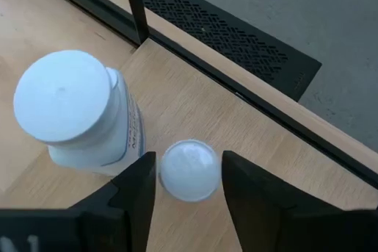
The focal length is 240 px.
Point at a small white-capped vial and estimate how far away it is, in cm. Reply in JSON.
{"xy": [189, 170], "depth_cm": 9.8}
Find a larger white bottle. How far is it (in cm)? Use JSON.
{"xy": [80, 108], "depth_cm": 9.0}
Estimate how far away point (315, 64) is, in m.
0.518
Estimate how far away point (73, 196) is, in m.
0.163
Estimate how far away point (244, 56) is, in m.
0.537
